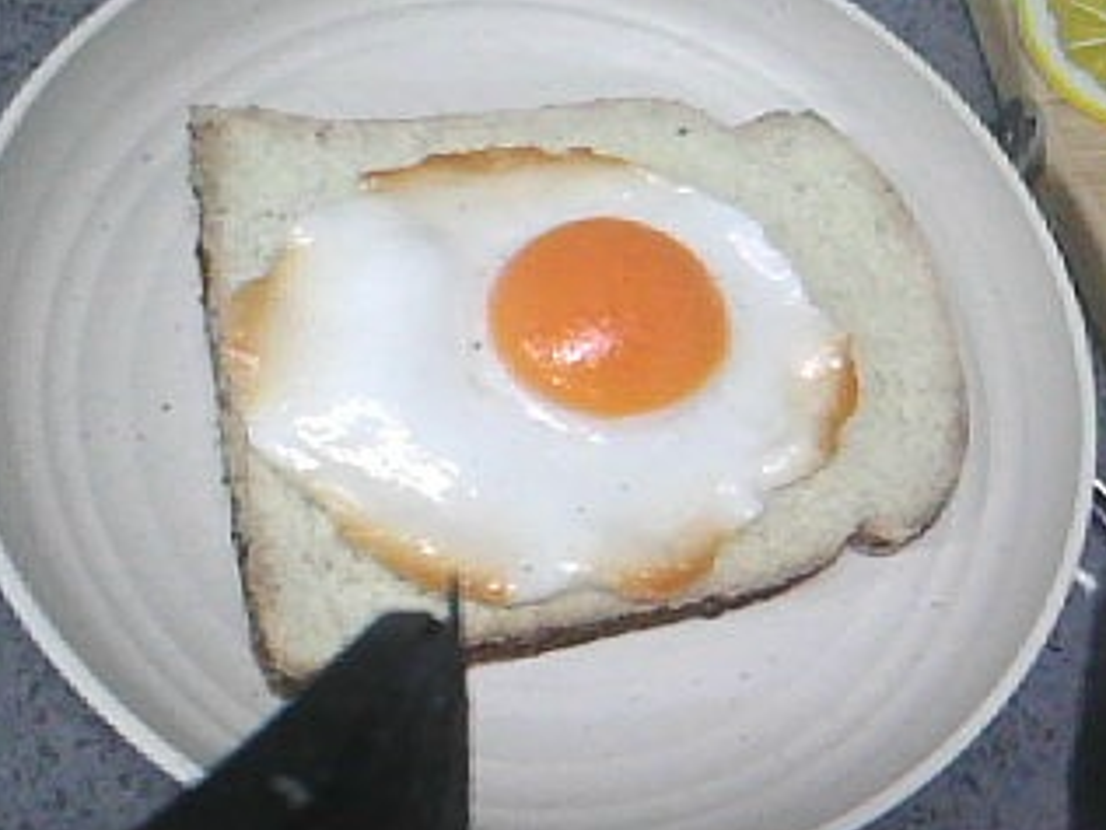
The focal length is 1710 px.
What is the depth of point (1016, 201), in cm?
33.8
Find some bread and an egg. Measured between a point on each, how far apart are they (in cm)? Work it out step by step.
Bread: pixel (260, 162), depth: about 30.3 cm
Egg: pixel (540, 369), depth: about 29.2 cm
Offset across the image: about 6.2 cm
Depth offset = 30.3 - 29.2 = 1.1 cm
Distance = sqrt(offset across the image^2 + depth offset^2) = sqrt(6.2^2 + 1.1^2) = 6.3 cm
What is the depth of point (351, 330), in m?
0.285
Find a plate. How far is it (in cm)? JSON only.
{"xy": [687, 754], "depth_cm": 28.6}
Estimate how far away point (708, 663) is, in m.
0.299
